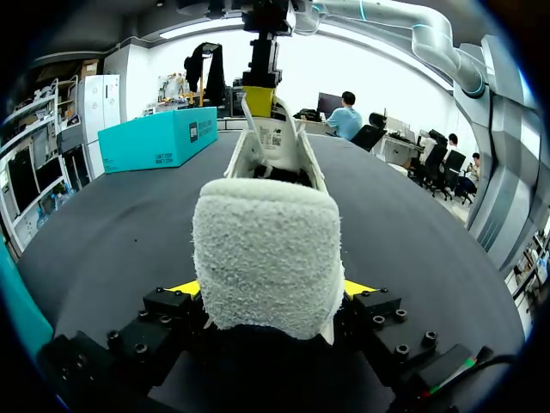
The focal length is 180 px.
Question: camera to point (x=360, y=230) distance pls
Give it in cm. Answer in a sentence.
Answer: The depth of point (x=360, y=230) is 22.0 cm.

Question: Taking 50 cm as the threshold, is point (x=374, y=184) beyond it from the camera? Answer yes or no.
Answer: no

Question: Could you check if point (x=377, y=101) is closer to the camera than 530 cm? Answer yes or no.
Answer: yes

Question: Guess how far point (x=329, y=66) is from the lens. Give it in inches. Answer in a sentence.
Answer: Looking through the camera, point (x=329, y=66) is about 90.0 in away.

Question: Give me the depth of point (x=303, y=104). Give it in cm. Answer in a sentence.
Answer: Point (x=303, y=104) lies at roughly 265.2 cm from the camera.

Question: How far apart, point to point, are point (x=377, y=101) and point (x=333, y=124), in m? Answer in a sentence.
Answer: From point (x=377, y=101) to point (x=333, y=124) it is 1.567 m.

